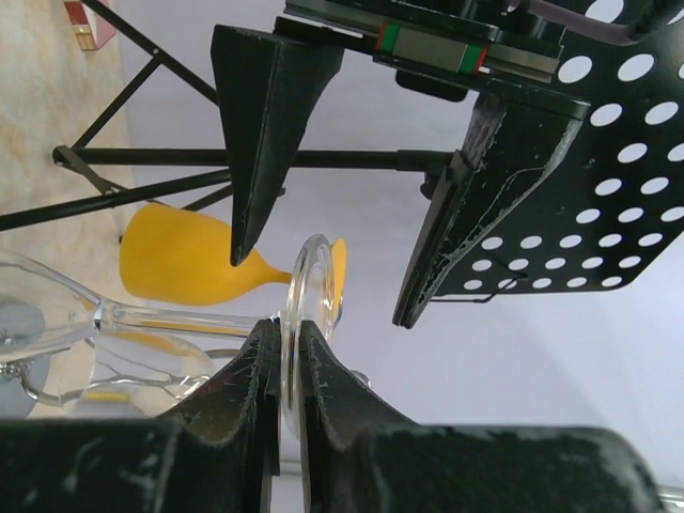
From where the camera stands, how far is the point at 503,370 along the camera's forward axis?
0.815m

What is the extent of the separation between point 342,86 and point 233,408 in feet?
2.129

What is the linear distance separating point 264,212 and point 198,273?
202 mm

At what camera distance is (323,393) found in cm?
8.4

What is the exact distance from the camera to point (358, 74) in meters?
0.661

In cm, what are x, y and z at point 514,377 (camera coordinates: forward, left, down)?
(82.0, -29.5, 20.9)

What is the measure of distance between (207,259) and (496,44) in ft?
0.901

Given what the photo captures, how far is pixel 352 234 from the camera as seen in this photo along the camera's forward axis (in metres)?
0.737

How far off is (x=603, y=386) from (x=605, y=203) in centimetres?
47.4

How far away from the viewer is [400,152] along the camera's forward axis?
0.474m

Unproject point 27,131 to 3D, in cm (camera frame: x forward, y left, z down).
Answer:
(46.2, 33.6, -13.3)

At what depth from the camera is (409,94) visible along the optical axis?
672 mm

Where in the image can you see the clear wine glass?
(19,310)

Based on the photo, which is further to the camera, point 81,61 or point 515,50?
point 81,61

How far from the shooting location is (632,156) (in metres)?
0.438

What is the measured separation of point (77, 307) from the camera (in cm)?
17.4

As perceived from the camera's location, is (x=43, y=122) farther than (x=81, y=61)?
No

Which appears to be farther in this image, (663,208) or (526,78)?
(663,208)
